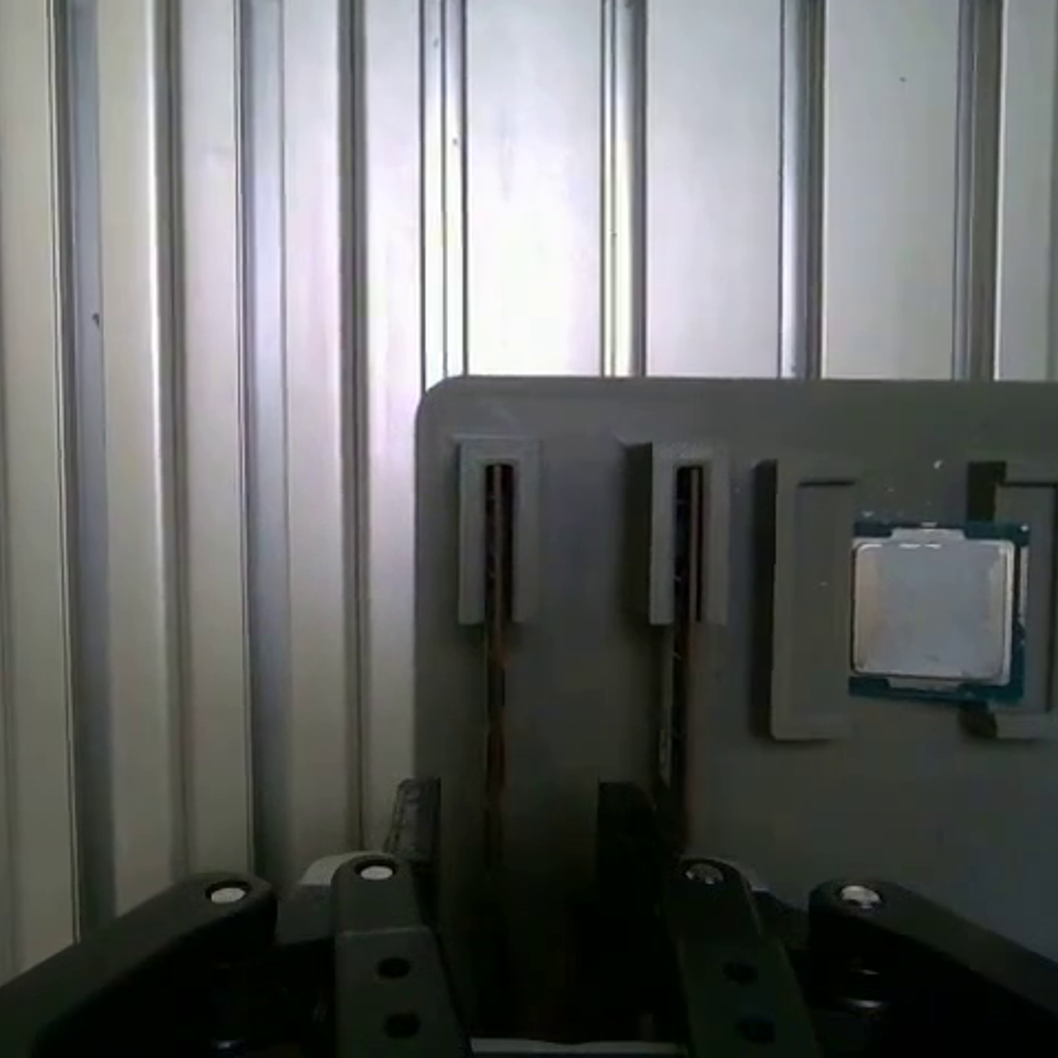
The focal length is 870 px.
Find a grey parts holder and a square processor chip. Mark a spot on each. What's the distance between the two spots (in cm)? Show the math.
Grey parts holder: at (651, 563), depth ≈ 16.7 cm
Square processor chip: at (940, 589), depth ≈ 17.8 cm
Offset in the image plane ≈ 6.2 cm
Depth offset = 17.8 − 16.7 = 1.1 cm
Straight-line distance = √(offset in the image plane² + depth offset²) = √(6.2² + 1.1²) = 6.3 cm
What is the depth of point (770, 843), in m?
0.19
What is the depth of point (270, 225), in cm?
18.9
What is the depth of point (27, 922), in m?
0.20
